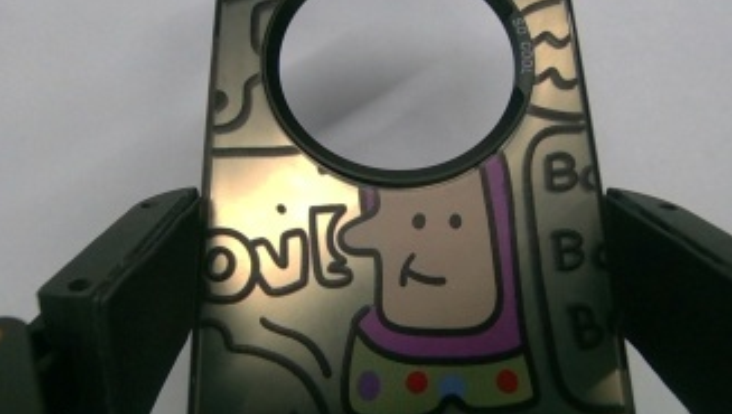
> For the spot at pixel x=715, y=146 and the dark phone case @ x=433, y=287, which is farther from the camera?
the spot at pixel x=715, y=146
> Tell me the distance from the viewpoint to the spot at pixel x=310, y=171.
8.6 centimeters
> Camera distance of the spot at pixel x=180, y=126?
14.1 centimeters
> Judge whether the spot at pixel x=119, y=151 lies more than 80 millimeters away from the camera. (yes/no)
yes
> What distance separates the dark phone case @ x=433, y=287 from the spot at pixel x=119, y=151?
10.5 centimeters
